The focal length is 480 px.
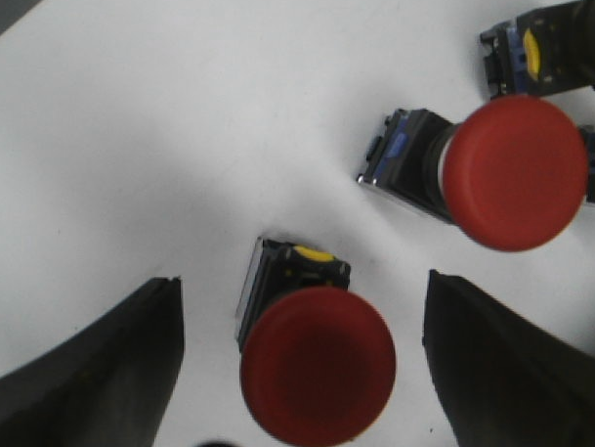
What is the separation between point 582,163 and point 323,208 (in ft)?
0.31

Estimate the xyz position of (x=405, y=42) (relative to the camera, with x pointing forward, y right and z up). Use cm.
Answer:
(18.6, 4.3, 7.1)

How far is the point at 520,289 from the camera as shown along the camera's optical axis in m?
0.21

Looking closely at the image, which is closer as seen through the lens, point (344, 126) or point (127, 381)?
point (127, 381)

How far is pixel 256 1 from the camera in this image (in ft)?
0.57

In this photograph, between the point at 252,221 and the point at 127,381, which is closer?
the point at 127,381

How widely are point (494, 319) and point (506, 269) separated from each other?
126 mm

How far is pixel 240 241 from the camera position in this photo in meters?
0.19

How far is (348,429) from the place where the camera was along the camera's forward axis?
119 millimetres

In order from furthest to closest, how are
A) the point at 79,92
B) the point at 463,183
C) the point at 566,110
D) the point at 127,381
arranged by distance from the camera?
the point at 566,110 > the point at 79,92 > the point at 463,183 > the point at 127,381

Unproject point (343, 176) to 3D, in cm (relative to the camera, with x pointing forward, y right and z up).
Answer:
(18.9, 1.8, 1.9)

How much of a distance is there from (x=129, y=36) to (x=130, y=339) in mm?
123

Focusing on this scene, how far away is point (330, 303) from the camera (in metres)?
0.12

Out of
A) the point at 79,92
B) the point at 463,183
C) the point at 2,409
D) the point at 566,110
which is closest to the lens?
the point at 2,409

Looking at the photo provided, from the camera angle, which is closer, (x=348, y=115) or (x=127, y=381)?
(x=127, y=381)

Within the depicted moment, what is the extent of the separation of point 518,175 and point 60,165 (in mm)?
150

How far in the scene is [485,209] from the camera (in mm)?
118

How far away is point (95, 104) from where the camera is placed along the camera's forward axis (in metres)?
0.17

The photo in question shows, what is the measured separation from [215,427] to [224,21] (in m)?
0.16

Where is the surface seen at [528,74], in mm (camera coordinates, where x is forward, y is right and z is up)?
(162, 79, 51)

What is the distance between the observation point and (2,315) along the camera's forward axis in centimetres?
17.6

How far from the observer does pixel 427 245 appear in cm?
19.9

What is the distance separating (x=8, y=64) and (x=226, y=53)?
0.07 meters
